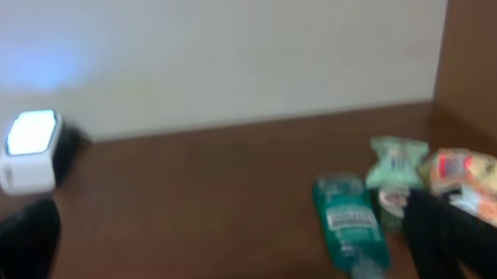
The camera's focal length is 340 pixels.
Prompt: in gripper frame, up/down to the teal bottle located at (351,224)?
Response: Down: 23.4 centimetres

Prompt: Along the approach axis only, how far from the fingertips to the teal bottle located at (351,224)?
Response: 23.4 centimetres

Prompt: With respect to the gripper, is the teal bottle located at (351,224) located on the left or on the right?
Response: Right

